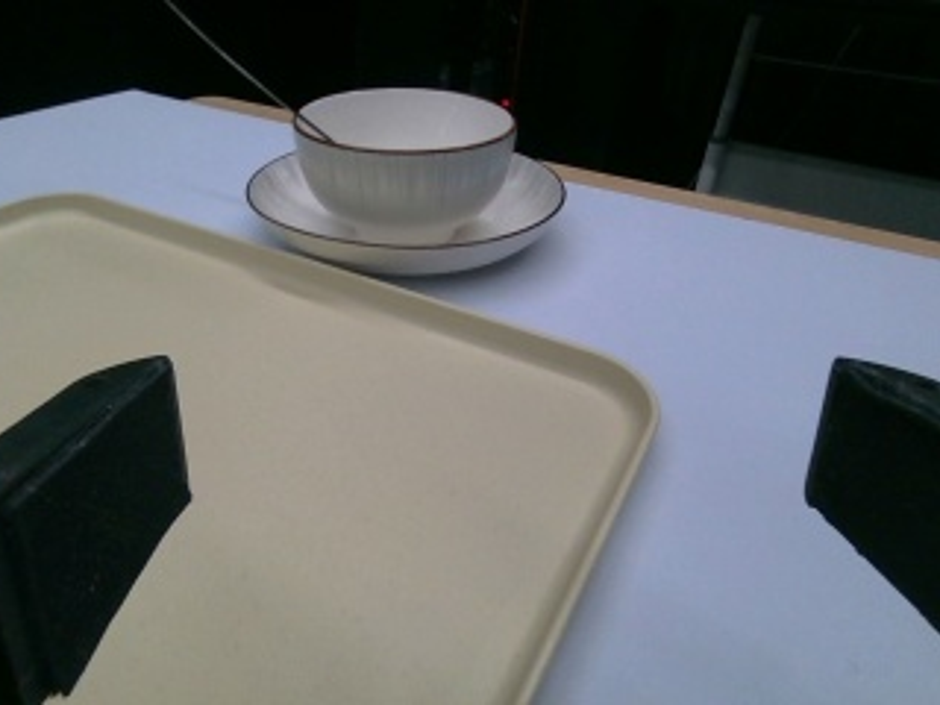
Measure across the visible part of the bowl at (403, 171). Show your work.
Physical span: about 10.2 cm
Opposite edges: (301, 165), (509, 165)
Apparent span = 509 - 301 = 208 px
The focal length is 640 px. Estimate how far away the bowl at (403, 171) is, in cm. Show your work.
Depth = focal length * physical span / apparent span = 640 * 10.2 / 208 = 31.4 cm
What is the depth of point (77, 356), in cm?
26.6
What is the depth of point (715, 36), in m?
1.46
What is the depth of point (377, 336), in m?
0.28
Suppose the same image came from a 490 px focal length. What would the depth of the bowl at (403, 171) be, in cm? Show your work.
Depth = focal length * physical span / apparent span = 490 * 10.2 / 208 = 24.0 cm
